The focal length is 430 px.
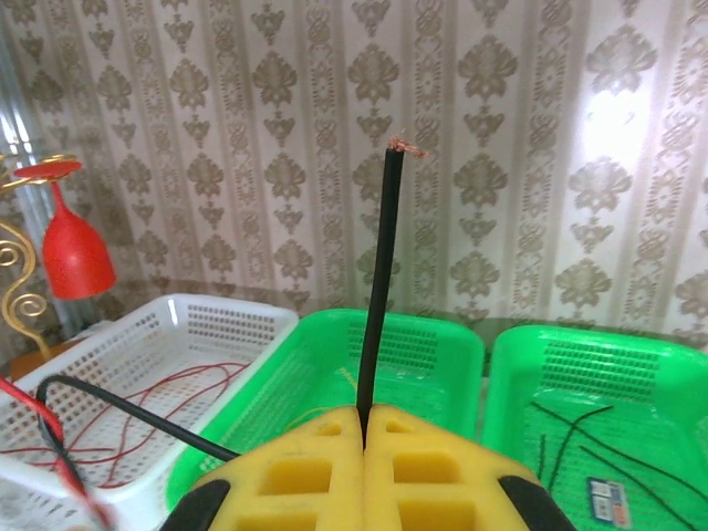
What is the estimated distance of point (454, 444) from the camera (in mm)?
73

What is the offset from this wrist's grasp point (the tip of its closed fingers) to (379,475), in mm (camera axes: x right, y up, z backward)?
(2, 4, 29)

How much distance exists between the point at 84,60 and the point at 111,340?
1.446 ft

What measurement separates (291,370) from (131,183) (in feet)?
1.444

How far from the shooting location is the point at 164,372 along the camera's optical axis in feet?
2.239

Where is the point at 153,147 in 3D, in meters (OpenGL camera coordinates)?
(-0.332, 0.191, -0.697)

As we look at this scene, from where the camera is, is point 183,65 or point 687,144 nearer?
point 687,144

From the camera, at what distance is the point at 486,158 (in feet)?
1.805

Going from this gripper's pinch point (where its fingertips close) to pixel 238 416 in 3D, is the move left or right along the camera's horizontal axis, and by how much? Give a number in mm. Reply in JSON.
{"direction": "left", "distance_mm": 132}

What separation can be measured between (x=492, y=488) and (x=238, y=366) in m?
0.668

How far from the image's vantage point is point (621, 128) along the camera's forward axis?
19.39 inches

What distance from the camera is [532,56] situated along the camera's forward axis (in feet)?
1.615

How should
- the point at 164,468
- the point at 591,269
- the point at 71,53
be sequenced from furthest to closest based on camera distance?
the point at 71,53, the point at 591,269, the point at 164,468

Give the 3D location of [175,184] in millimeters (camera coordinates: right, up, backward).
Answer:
(-301, 134, -711)

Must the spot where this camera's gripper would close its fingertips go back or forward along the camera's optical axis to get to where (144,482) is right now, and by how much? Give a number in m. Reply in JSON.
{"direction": "forward", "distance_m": 0.280}

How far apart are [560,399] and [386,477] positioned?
601 mm

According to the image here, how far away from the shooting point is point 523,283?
0.597 metres

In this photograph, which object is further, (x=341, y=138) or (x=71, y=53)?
(x=71, y=53)

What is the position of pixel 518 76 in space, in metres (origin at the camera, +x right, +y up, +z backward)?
(0.189, 0.221, -0.504)

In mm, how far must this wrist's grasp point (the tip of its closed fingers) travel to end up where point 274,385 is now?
478

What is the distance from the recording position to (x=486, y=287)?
2.019ft

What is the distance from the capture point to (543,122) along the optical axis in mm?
514

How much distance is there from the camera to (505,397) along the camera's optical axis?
0.499 meters

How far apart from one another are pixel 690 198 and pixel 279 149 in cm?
52.8

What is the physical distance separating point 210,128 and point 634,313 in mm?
654

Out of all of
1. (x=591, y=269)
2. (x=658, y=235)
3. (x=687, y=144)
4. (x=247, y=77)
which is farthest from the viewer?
(x=247, y=77)
